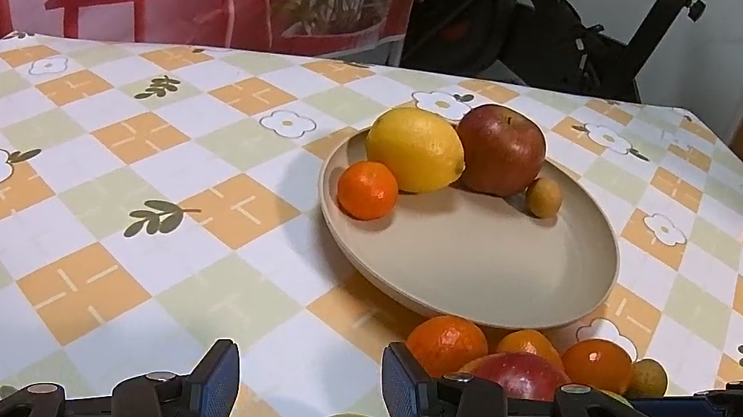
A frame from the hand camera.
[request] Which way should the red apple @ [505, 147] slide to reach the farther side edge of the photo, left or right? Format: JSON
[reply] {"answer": "left"}
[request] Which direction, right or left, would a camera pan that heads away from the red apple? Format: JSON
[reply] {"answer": "left"}
